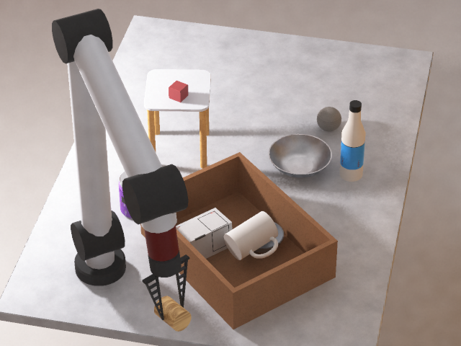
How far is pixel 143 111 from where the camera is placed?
13.163 feet

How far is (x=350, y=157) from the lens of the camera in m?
3.733

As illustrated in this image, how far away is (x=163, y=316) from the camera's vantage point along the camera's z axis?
10.015 feet

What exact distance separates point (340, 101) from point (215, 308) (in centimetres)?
86.9

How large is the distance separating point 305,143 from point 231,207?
0.986 ft

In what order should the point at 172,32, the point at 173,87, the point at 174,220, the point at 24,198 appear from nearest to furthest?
1. the point at 174,220
2. the point at 173,87
3. the point at 172,32
4. the point at 24,198

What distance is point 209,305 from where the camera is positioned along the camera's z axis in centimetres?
344.8

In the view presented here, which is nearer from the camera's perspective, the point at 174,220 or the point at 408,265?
the point at 174,220

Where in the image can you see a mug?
(252,236)

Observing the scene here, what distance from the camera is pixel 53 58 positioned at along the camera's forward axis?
5.263m

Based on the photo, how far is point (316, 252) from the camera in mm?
3415

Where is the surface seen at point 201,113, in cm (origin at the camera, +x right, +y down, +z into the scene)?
(-7.4, -15.1, 370.8)

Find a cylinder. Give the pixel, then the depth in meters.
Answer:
(173, 313), 3.035 meters

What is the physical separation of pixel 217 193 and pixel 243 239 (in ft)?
0.866

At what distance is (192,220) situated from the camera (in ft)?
11.676

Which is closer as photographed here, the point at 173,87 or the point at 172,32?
the point at 173,87

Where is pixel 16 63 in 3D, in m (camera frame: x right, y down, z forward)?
(-0.768, -0.394, 5.244)

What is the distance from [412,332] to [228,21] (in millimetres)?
1665

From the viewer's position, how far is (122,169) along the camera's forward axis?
382.4cm
